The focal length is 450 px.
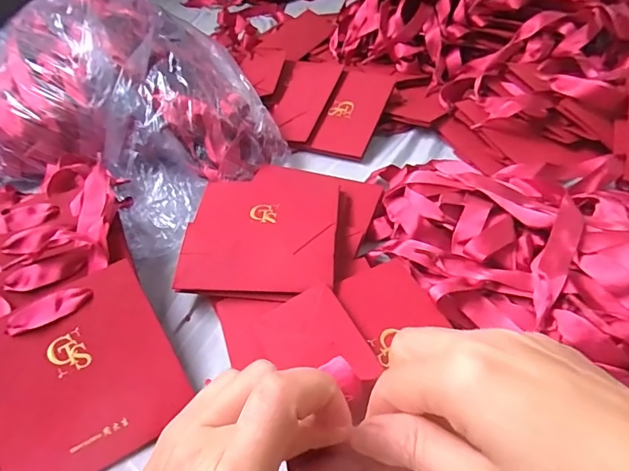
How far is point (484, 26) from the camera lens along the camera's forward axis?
640 millimetres

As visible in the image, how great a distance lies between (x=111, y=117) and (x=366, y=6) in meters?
0.42

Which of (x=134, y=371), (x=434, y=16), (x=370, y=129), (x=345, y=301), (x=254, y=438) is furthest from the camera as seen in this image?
(x=434, y=16)

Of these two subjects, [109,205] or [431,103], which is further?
[431,103]

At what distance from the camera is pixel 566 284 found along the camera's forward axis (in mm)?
362

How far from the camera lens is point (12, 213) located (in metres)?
0.41

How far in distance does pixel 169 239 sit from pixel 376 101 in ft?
1.04

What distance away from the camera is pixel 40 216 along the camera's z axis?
41.1cm

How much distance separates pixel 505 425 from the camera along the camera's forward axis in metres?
0.13

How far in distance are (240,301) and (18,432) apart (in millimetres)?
189

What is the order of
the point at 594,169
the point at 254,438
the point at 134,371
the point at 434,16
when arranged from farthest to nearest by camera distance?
the point at 434,16, the point at 594,169, the point at 134,371, the point at 254,438

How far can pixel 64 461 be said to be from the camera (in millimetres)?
296

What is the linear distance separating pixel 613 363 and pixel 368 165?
0.32 meters

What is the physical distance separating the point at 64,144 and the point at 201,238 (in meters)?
0.24

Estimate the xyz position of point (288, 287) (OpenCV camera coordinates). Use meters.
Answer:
(-0.023, 0.044, 0.369)

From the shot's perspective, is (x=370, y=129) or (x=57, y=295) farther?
(x=370, y=129)

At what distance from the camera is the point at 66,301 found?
339 mm

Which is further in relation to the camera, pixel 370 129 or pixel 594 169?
pixel 370 129

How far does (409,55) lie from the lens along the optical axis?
26.23 inches

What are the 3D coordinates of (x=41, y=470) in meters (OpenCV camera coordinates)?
(-0.191, 0.165, 0.293)

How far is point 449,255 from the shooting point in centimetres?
40.9

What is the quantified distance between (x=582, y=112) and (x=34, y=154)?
618 mm

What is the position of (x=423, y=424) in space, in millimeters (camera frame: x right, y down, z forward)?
(39, 68, 163)
